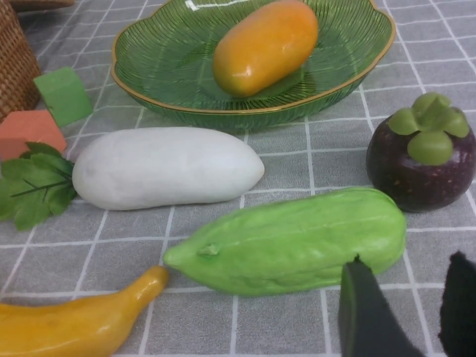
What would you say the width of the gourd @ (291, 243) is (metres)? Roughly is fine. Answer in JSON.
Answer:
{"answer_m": 0.05}
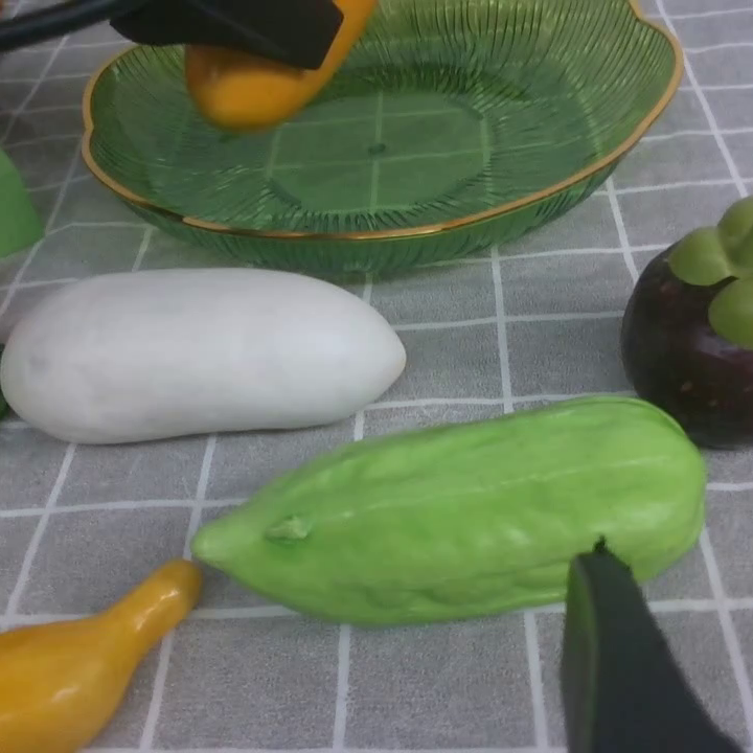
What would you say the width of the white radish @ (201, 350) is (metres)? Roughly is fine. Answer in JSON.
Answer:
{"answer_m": 0.05}
